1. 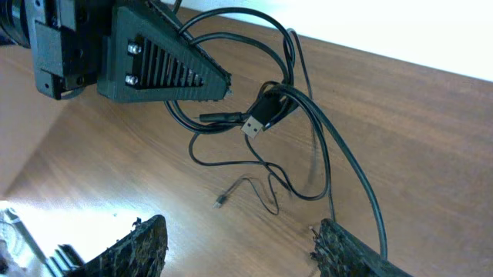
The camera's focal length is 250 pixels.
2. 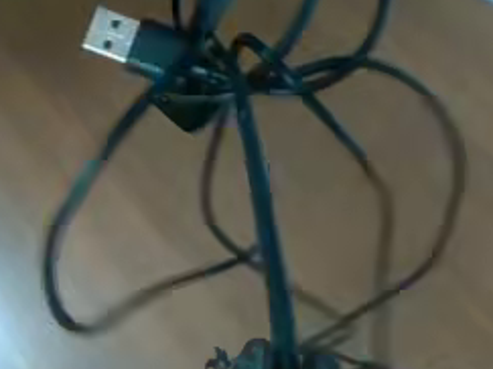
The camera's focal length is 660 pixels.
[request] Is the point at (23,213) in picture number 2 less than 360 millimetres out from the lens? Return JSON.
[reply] {"answer": false}
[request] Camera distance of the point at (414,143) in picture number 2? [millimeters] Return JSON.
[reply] {"answer_mm": 623}
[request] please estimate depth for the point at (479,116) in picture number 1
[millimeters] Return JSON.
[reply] {"answer_mm": 419}
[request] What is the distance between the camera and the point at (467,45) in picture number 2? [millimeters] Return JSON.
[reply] {"answer_mm": 662}
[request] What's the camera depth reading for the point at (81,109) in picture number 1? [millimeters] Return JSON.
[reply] {"answer_mm": 801}
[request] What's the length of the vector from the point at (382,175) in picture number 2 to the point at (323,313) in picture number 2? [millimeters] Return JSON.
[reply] {"answer_mm": 141}
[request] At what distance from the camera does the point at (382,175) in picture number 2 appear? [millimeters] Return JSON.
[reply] {"answer_mm": 615}
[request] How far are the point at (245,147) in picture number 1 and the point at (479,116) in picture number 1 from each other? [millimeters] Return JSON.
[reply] {"answer_mm": 419}
